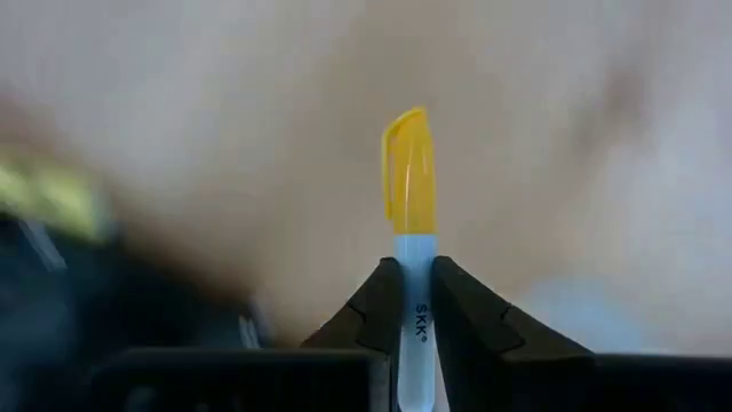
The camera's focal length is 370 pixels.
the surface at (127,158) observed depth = 173 millimeters
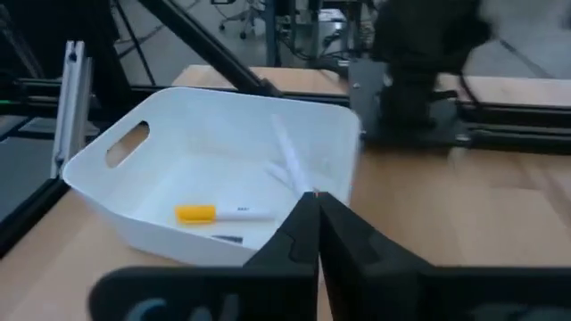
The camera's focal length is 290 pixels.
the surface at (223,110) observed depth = 304 millimeters
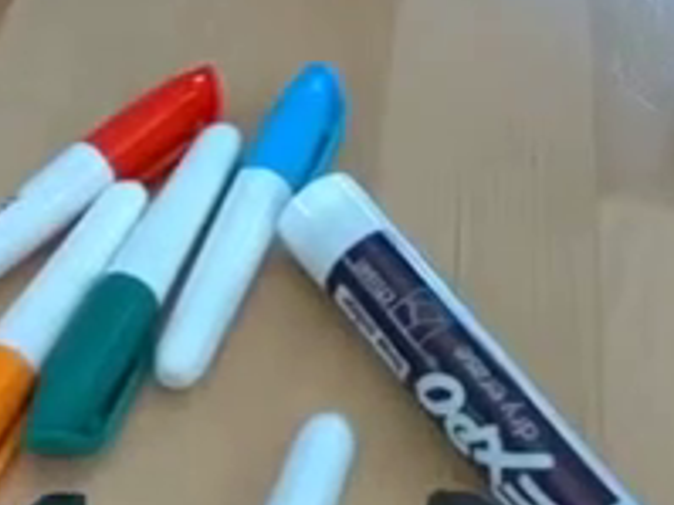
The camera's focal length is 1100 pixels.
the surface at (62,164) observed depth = 220 millimeters
